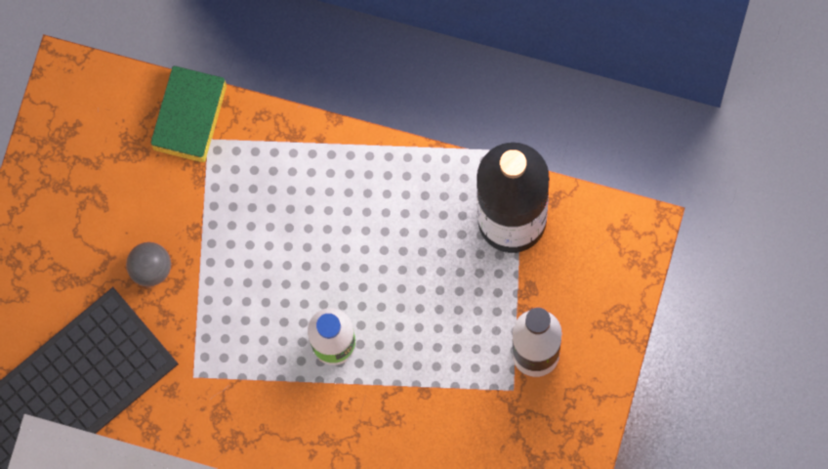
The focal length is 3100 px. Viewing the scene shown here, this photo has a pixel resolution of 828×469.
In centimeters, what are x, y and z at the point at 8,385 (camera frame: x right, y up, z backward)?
(-51.1, -19.0, -391.0)

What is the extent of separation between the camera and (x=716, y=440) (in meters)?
4.554

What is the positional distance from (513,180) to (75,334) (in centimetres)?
62.9

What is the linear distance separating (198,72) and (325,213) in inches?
9.56

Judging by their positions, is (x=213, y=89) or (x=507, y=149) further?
(x=213, y=89)

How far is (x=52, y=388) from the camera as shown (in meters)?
3.911

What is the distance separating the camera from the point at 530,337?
3.734m

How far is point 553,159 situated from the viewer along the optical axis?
4.650 meters

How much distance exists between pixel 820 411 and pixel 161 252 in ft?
3.763

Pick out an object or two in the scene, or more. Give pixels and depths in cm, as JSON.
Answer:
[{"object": "sponge", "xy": [188, 113], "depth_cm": 396.1}]

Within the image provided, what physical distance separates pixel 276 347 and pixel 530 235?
1.159ft

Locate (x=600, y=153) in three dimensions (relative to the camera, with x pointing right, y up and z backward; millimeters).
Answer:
(279, 121, -4650)

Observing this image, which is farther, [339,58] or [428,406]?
[339,58]

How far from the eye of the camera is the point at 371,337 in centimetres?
392.7

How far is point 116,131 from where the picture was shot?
13.100 feet

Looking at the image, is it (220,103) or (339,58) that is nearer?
(220,103)

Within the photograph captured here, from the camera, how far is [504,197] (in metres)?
3.698

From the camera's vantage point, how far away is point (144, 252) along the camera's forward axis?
153.62 inches
